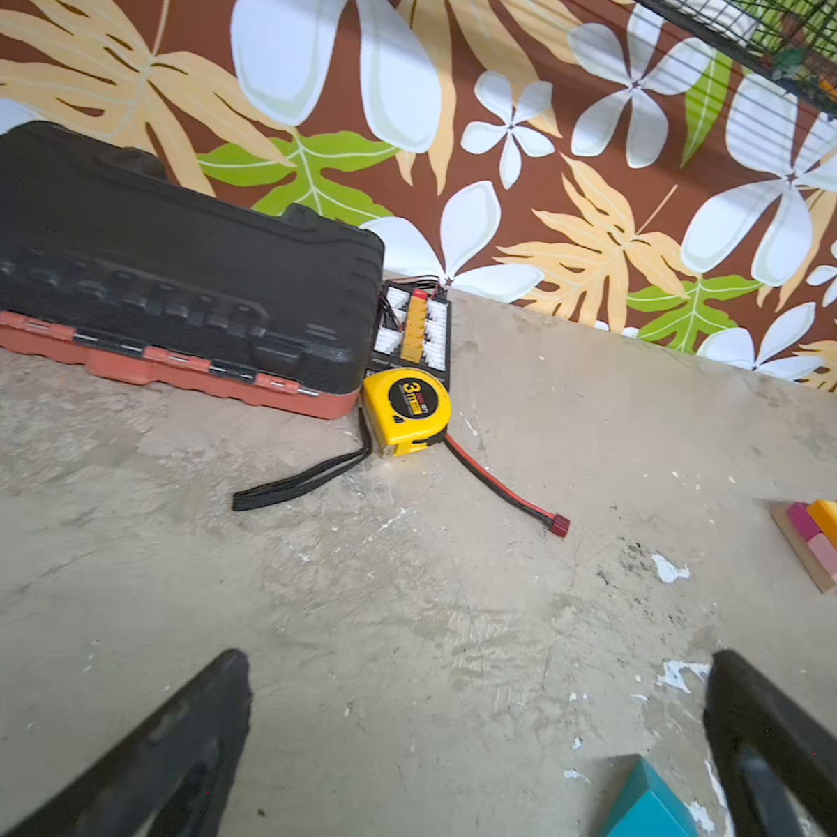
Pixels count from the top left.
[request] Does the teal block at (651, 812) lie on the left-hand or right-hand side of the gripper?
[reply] right
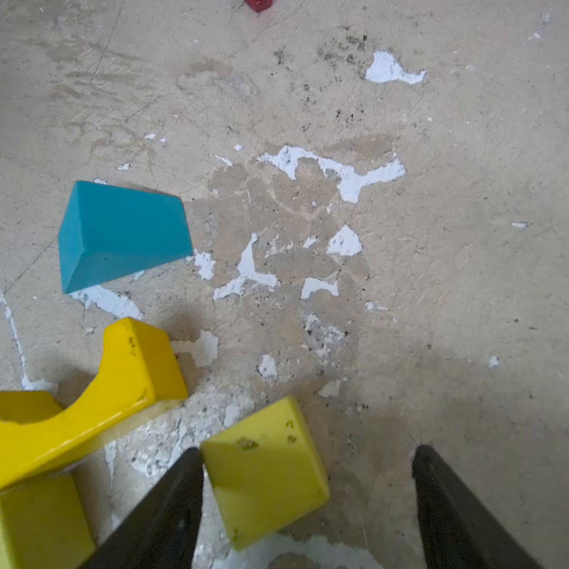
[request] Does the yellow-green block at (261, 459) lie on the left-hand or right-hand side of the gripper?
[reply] left
